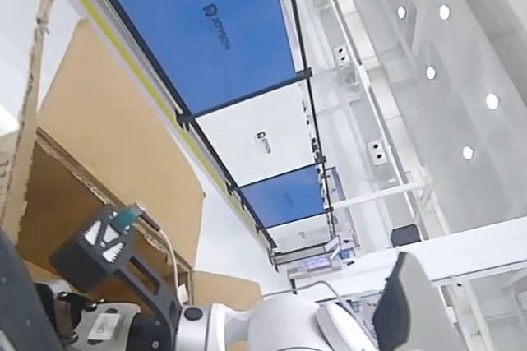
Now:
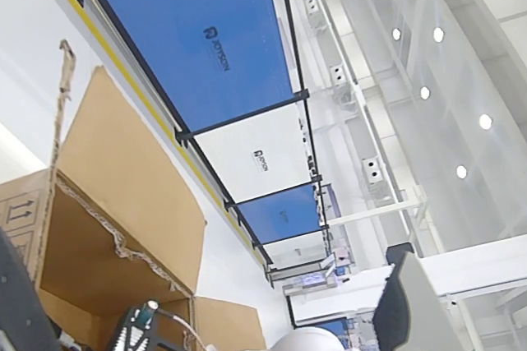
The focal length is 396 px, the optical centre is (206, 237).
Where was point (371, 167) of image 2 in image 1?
[375, 149]
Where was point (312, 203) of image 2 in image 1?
[316, 186]
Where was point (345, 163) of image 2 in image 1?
[349, 145]
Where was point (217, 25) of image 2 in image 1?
[217, 2]
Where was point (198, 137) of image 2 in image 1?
[200, 119]
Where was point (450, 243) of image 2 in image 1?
[456, 225]
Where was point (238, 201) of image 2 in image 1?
[241, 185]
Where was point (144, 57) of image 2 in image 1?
[143, 37]
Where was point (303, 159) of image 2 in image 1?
[307, 142]
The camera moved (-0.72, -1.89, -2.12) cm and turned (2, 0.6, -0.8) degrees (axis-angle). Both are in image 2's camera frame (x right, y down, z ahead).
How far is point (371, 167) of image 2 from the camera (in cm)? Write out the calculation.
In image 1: (375, 149)
Lens distortion: small
Without the rotation = (375, 149) rotated by (-2, -0.6, 0.8) degrees = (370, 166)
Parallax in x = 370 - 371 = -1 px, too small to triangulate
Depth ≈ 671.5 cm
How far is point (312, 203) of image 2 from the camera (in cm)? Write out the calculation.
In image 1: (316, 186)
Lens distortion: small
Without the rotation = (316, 186) rotated by (-2, -0.6, 0.8) degrees = (312, 202)
Parallax in y = 202 - 203 = -1 px, too small to triangulate
Depth ≈ 469.7 cm
